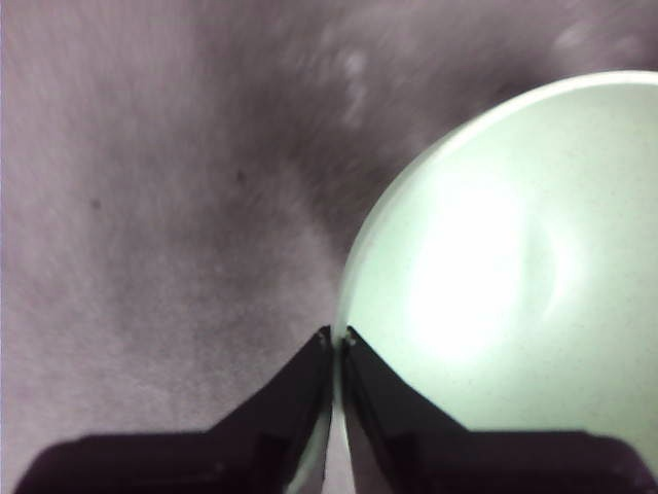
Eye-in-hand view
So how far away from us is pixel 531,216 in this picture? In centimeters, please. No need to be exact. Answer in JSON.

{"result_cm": 16}

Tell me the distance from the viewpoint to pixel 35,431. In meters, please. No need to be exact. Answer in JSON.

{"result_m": 0.24}

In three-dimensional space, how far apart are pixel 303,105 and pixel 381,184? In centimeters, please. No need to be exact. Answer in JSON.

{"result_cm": 6}

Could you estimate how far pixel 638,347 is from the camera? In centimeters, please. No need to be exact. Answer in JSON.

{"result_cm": 17}

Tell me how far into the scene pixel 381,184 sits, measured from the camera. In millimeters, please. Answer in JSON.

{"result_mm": 248}

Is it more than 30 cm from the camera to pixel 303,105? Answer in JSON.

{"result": false}

